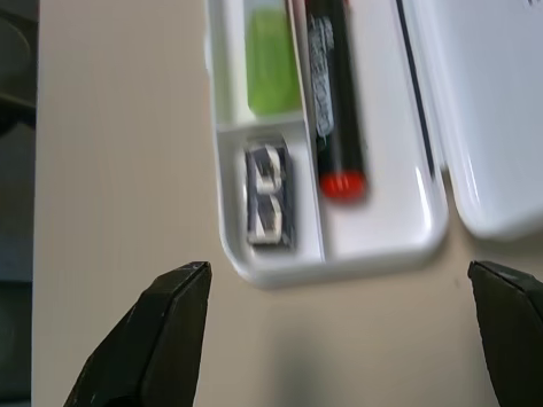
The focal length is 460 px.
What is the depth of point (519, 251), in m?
0.174
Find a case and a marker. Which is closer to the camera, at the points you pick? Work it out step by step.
Case: at (532, 86), depth: about 13.8 cm
Marker: at (342, 180), depth: about 17.0 cm
Depths: 13.8 < 17.0
Closer: case
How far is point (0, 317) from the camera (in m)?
0.316
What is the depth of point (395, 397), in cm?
16.3
